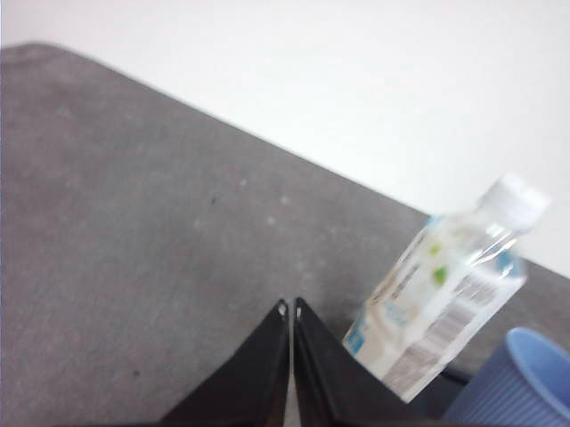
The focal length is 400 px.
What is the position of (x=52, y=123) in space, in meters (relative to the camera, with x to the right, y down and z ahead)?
(-0.273, -0.104, 0.466)

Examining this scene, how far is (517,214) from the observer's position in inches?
8.68

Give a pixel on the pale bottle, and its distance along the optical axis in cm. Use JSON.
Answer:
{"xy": [445, 285], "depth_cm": 23.1}

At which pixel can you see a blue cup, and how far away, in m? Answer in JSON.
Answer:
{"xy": [517, 378], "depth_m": 0.277}

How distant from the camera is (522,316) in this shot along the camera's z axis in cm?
61.8

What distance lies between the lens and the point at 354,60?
640 mm

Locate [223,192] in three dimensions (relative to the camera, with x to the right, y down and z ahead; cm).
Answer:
(-8.6, -2.7, 51.2)

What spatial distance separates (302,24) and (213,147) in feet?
0.76

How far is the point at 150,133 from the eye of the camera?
55.3cm

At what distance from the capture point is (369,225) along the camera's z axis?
0.63 meters

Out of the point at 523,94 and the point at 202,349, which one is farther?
the point at 523,94

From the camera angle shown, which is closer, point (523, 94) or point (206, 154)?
point (206, 154)

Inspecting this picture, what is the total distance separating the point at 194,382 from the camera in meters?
0.28

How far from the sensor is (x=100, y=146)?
47.1cm

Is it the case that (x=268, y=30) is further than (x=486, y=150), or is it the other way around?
(x=486, y=150)

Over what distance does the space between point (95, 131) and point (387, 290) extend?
406 mm

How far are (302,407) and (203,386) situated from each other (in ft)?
0.14

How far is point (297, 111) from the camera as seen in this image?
2.249 feet

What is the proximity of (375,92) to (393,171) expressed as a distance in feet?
0.49

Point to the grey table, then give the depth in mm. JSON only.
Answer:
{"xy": [134, 223], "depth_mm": 387}
